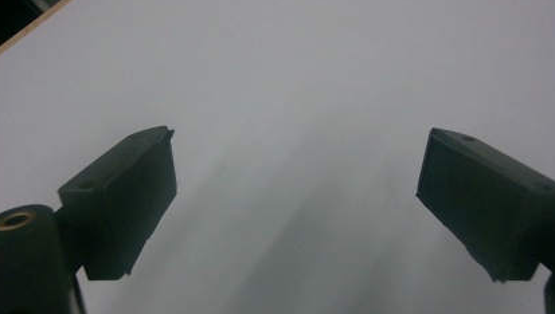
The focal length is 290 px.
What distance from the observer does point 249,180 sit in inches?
6.22

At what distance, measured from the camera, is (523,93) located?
0.146 m

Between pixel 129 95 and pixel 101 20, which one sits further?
pixel 101 20

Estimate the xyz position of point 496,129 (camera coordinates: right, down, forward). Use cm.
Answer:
(10.7, -1.3, 14.0)

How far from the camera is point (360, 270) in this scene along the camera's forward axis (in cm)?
12.6

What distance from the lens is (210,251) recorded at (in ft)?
0.473

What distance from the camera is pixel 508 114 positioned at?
0.142 metres

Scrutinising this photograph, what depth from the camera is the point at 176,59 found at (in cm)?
22.2

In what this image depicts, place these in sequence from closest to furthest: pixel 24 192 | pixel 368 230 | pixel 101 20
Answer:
1. pixel 368 230
2. pixel 24 192
3. pixel 101 20

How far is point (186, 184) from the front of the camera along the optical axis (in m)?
0.166

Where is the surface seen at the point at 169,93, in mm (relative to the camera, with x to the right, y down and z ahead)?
(-76, -45, 206)

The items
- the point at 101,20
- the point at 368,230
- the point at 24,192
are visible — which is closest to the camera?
the point at 368,230

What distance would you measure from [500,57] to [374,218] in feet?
0.387

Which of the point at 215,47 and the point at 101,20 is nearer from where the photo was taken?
the point at 215,47

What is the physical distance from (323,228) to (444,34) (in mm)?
142

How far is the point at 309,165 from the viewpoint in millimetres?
154

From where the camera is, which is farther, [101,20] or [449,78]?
[101,20]

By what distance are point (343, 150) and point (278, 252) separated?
0.201ft

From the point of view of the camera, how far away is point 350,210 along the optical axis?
0.139 m

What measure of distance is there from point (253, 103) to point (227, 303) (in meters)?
0.113

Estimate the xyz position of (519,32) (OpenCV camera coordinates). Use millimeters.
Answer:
(139, -71, 165)

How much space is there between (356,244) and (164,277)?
94mm
